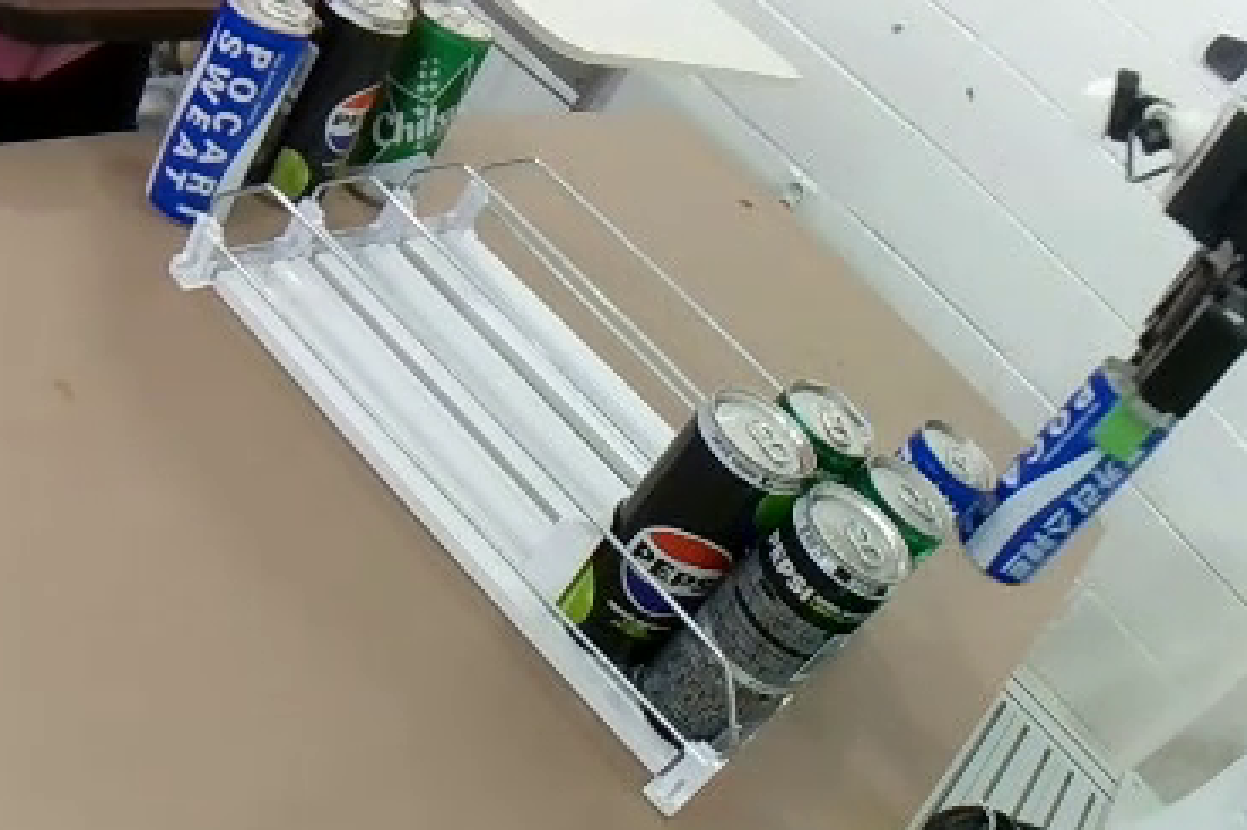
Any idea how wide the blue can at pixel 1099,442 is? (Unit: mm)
48 millimeters
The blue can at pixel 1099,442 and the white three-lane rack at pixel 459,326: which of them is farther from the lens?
the white three-lane rack
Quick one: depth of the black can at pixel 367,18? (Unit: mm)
622 millimeters
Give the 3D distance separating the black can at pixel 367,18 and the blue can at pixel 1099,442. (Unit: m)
0.453 meters
